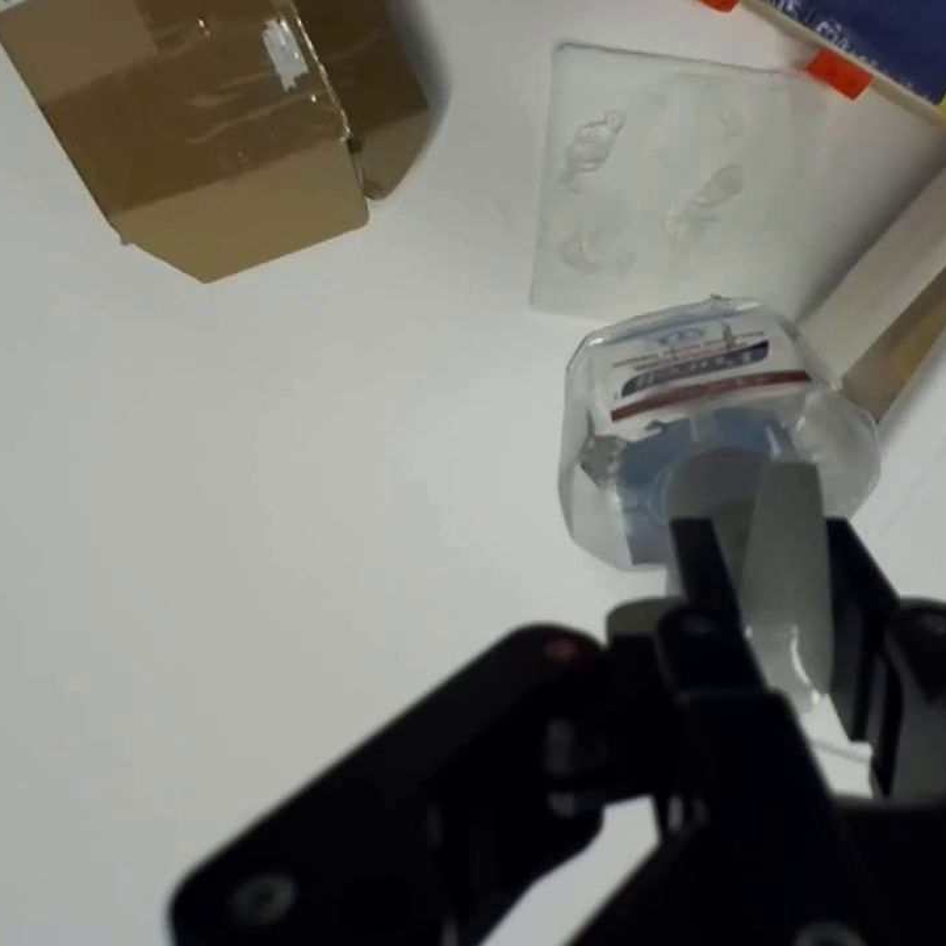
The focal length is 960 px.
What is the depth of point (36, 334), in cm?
48.3
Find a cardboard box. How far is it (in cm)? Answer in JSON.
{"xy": [233, 107], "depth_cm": 37.9}
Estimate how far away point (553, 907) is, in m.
0.700
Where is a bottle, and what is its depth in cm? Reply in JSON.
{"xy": [699, 385], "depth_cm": 19.2}
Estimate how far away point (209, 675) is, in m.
0.591
